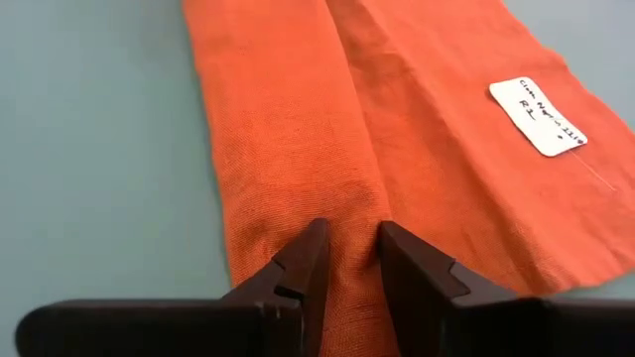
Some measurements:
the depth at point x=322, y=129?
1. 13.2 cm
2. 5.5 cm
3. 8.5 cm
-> 1.
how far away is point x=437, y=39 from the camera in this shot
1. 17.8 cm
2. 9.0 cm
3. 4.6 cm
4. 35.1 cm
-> 1.
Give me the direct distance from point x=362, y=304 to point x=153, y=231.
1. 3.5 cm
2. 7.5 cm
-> 2.
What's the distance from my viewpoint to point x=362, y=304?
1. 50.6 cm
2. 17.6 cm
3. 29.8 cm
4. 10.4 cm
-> 4.
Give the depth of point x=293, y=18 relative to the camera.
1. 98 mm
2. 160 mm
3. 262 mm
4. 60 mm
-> 2.
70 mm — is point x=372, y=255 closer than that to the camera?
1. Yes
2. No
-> 2.
